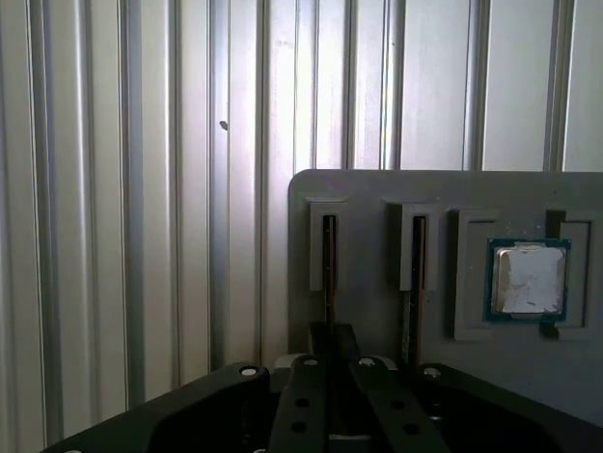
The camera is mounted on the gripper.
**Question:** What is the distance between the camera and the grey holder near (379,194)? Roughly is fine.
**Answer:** Depth: 17 centimeters.

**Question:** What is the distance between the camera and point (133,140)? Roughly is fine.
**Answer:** Depth: 17 centimeters.

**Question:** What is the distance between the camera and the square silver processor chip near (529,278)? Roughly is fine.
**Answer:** Depth: 16 centimeters.

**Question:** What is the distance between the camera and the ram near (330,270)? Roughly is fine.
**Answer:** Depth: 17 centimeters.

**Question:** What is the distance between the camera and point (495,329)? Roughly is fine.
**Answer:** Depth: 17 centimeters.

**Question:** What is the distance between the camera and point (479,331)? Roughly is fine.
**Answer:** Depth: 17 centimeters.

